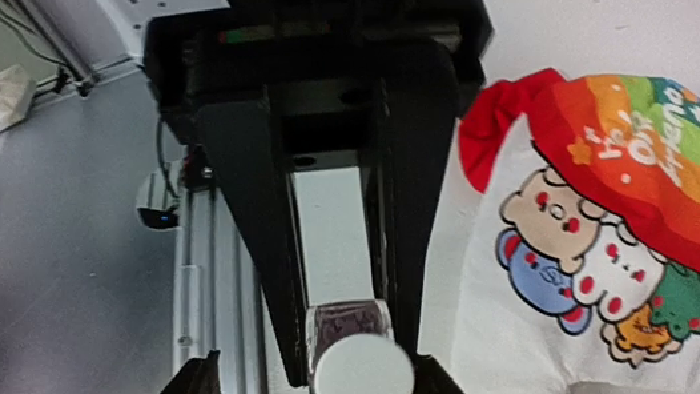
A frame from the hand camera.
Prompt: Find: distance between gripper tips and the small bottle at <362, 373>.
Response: 0.8 inches.

